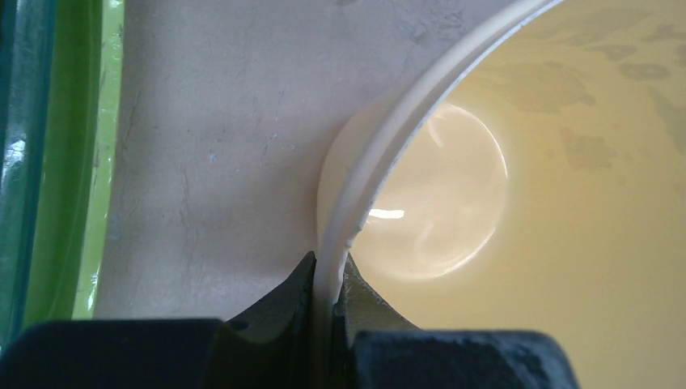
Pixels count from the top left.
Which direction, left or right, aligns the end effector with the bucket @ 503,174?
I'm going with right.

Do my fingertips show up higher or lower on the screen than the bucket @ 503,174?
In the camera image, the fingertips appear lower than the bucket @ 503,174.

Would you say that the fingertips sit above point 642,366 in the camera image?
Yes.

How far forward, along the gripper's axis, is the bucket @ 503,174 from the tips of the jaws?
10.1 cm along the approach axis.

